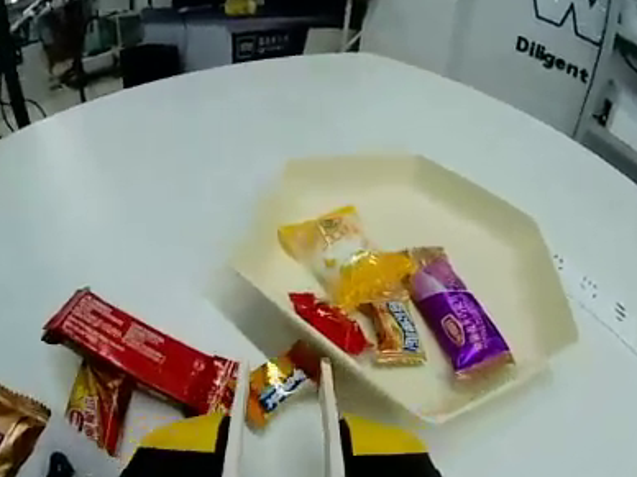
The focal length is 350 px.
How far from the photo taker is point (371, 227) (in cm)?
24.7

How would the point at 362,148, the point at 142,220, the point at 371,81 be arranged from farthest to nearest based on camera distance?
the point at 371,81 > the point at 362,148 > the point at 142,220

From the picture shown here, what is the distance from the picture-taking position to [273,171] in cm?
30.0

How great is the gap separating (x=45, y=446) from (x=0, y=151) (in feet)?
1.448

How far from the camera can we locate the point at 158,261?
0.202 m

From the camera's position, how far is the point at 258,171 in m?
0.297

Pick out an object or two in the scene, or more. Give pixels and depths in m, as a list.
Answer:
- yellow packet (320, 238): 0.201 m
- long red bar (140, 349): 0.129 m
- cream hexagonal tray (498, 238): 0.251 m
- small orange-and-blue wrapped candy (276, 387): 0.140 m
- white table (137, 181): 0.270 m

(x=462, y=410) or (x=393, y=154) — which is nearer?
(x=462, y=410)

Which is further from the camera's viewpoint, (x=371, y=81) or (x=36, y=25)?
(x=36, y=25)

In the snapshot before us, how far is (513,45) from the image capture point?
1.822 m

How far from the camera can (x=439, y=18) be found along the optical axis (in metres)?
1.854

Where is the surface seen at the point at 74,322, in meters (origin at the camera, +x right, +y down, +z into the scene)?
(-0.105, 0.035, 0.120)

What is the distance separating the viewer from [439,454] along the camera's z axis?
5.21 inches

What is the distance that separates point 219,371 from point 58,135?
0.404 metres

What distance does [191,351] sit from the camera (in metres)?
0.143

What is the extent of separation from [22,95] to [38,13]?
3727mm

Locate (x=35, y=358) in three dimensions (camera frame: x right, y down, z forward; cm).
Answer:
(-15.2, 6.4, 13.4)

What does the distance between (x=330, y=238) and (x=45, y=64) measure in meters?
4.420
